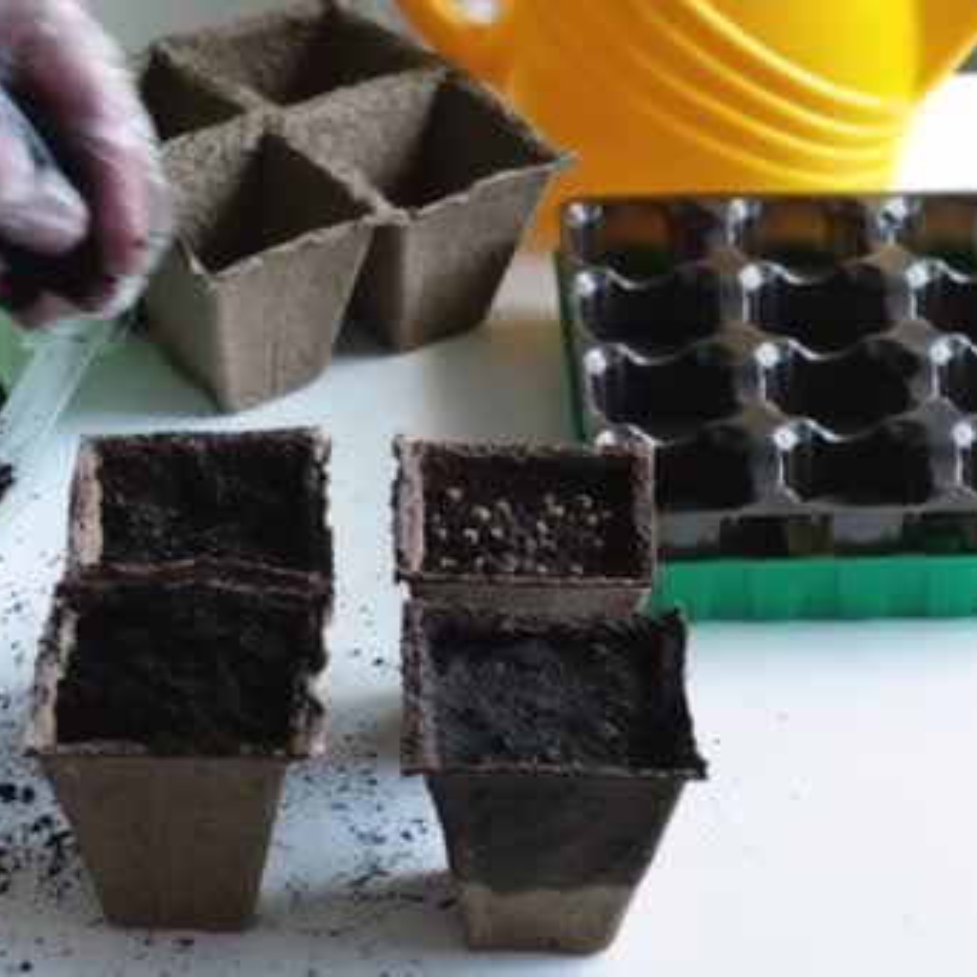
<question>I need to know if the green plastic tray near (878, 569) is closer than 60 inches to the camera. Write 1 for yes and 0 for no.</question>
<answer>1</answer>
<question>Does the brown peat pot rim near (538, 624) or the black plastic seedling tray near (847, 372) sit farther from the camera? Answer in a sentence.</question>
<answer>As for the brown peat pot rim near (538, 624) and the black plastic seedling tray near (847, 372), the farther away is the black plastic seedling tray.</answer>
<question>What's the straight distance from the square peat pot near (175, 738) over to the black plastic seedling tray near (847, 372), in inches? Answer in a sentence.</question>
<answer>Taking depth into account, the square peat pot near (175, 738) and the black plastic seedling tray near (847, 372) are 9.6 inches apart.</answer>
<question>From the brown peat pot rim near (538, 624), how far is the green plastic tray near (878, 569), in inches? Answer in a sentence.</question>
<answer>The vector from the brown peat pot rim near (538, 624) to the green plastic tray near (878, 569) has a length of 4.6 inches.</answer>
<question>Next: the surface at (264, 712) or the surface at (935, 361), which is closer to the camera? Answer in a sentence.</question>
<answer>Of the surface at (264, 712) and the surface at (935, 361), the one in front from the camera's view is the surface at (264, 712).</answer>
